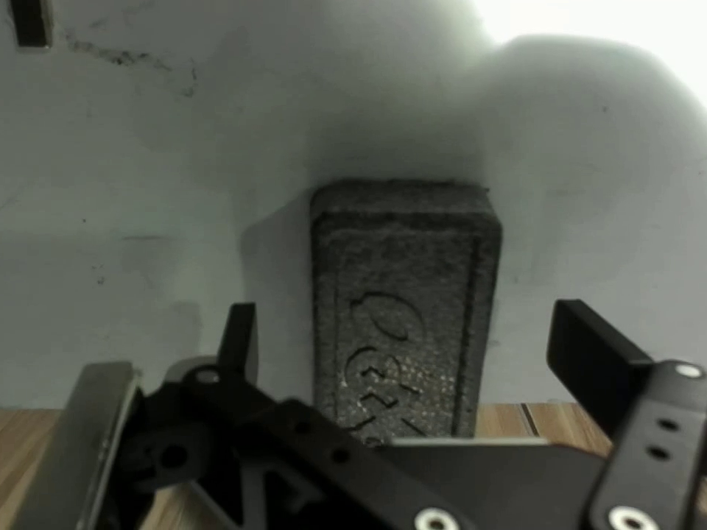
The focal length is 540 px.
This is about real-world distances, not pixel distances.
**Question:** Tell me how far it is between point (57,259) and point (220,231).
**Answer:** 6.2 centimeters.

**Question:** Tell me how far into the scene point (220,231) sits, measured from the camera.
**Answer:** 18.0 centimeters.

**Question:** Can you tell how much farther the camera is from point (123,260) than from point (67,65)?
**Answer:** 2.5 centimeters.

**Question:** Please compute the straight-line distance between point (147,110) and point (137,313).
**Answer:** 7.4 centimeters.

**Question:** So how far is point (19,165) from point (123,260)?
**Answer:** 4.6 centimeters.

**Question:** Check whether the distance from the camera to point (147,110) is below 30 centimeters. (yes/no)
**Answer:** Yes.

**Question:** For this image, determine the depth of point (57,259).
**Answer:** 18.6 centimeters.

